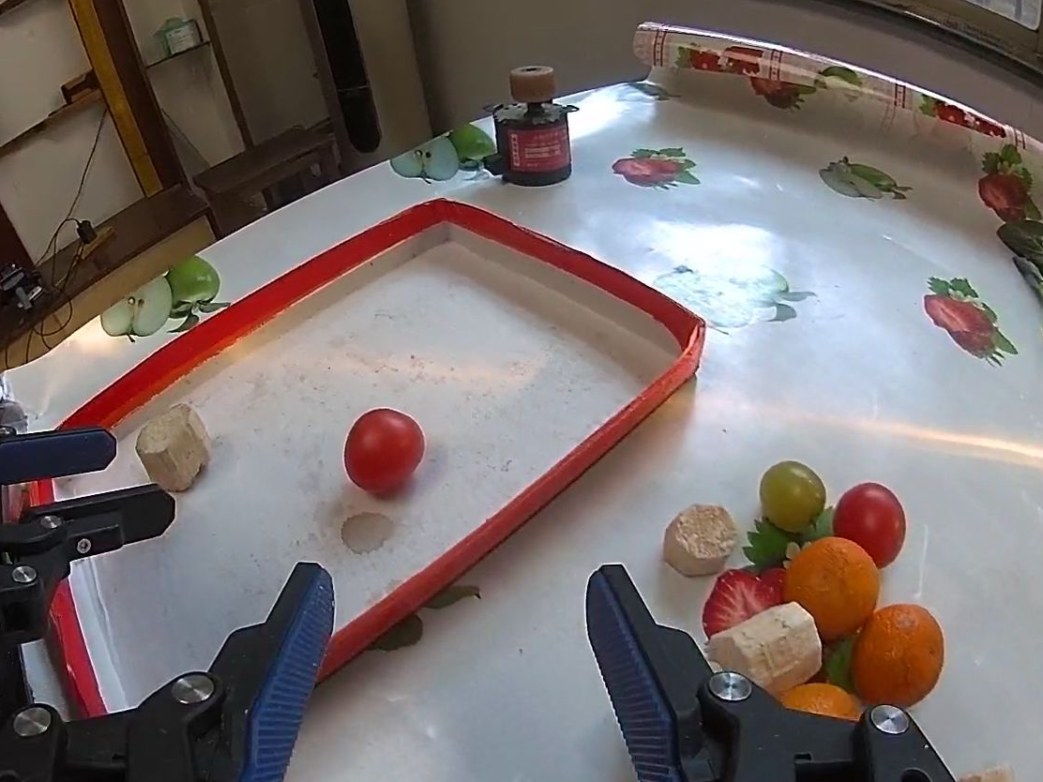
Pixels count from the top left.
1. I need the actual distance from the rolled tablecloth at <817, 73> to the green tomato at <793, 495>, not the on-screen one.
442 mm
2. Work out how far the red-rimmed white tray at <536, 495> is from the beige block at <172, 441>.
163 mm
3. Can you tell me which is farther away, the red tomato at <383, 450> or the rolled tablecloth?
the rolled tablecloth
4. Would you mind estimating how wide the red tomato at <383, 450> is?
32 mm
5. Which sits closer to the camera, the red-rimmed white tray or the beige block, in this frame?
the red-rimmed white tray
